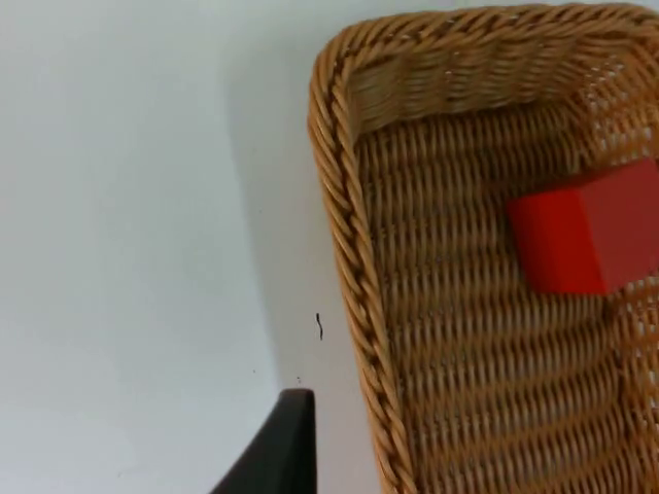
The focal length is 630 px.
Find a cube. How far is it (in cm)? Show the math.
Pixel: (587, 232)
Edge pixels: (578, 179), (611, 291)
Size in the image = sqrt((611 - 578)^2 + (291 - 179)^2) = 117 px
Real size: about 5.2 cm
Depth = focal length * real size / size in the image = 630 * 5.2 / 117 = 28.0 cm
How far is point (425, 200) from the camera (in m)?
0.311
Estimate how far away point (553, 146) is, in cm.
33.3
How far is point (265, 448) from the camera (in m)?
0.124
